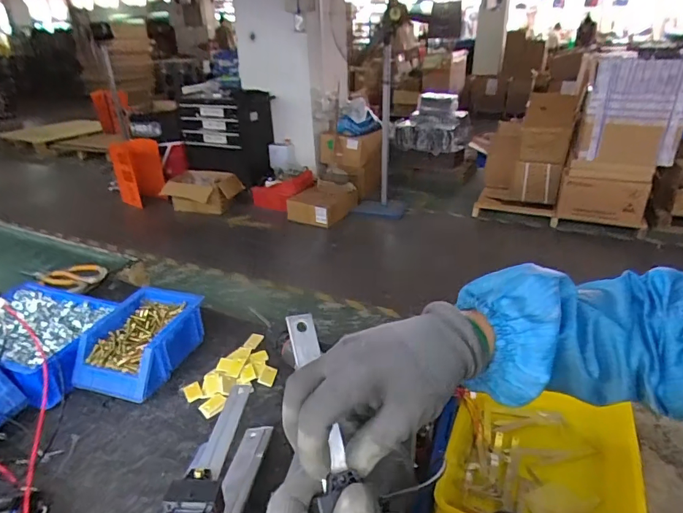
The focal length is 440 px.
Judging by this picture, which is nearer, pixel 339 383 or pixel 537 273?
pixel 339 383

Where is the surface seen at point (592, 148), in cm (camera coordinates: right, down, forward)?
(140.5, -60.2, 244.8)

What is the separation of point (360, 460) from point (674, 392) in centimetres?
25.6

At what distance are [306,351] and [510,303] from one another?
0.516 feet

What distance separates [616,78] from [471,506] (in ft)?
7.37

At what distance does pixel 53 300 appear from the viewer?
25.35 inches

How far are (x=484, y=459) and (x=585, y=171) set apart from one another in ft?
6.08

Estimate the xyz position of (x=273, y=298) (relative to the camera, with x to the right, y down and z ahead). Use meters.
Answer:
(-0.334, 0.205, 2.139)

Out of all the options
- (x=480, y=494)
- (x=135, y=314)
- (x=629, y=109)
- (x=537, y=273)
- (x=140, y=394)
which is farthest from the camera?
(x=629, y=109)

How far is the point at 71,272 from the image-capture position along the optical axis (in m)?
0.81

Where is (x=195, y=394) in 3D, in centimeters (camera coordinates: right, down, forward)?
(-18.3, 17.4, 55.0)

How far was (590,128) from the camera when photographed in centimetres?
239.9

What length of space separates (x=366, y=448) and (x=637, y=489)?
127.8 centimetres

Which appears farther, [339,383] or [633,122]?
[633,122]

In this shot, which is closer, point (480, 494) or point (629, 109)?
point (480, 494)

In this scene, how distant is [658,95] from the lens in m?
2.23

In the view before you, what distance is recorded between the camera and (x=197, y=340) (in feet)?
1.98

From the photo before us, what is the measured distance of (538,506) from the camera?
1166 mm

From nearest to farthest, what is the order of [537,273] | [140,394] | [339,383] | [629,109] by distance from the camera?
[339,383] → [537,273] → [140,394] → [629,109]

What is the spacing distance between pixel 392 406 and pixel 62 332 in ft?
1.64

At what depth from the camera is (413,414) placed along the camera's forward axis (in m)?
0.29

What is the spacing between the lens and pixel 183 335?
589mm

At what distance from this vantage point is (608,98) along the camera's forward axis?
2.31 meters
